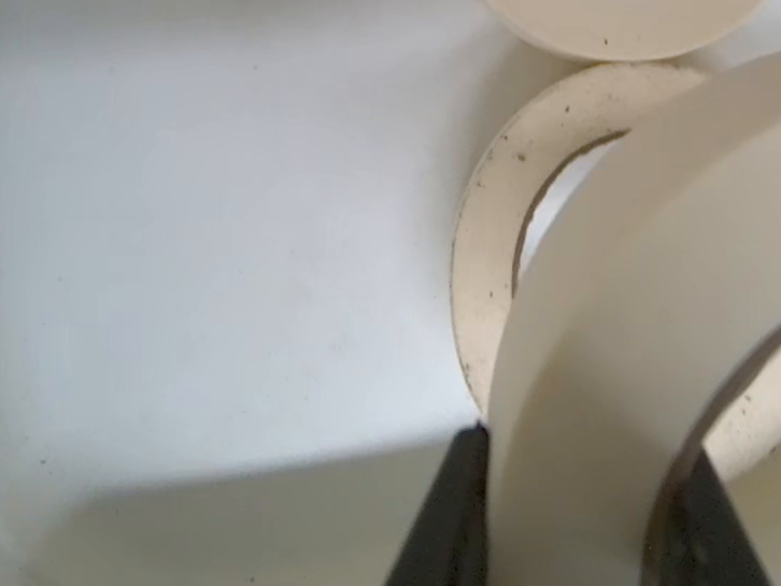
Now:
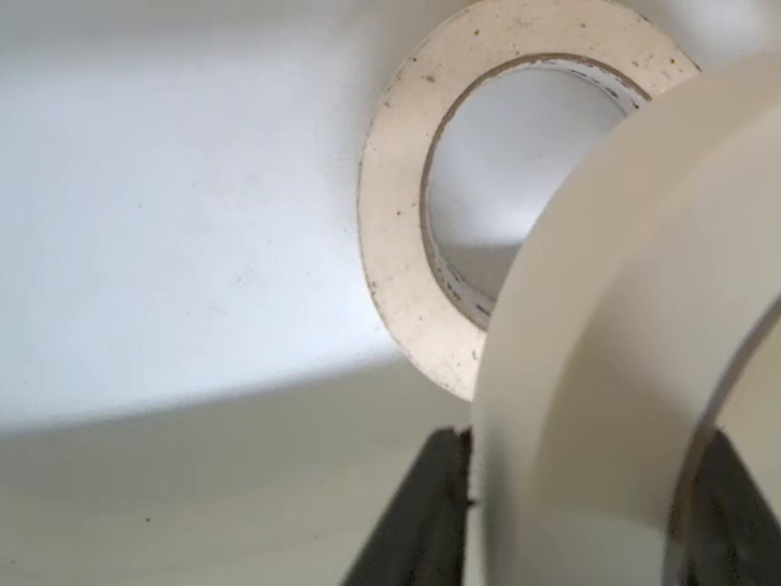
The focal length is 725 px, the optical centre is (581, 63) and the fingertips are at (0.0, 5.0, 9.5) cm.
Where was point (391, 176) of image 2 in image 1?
[483, 257]
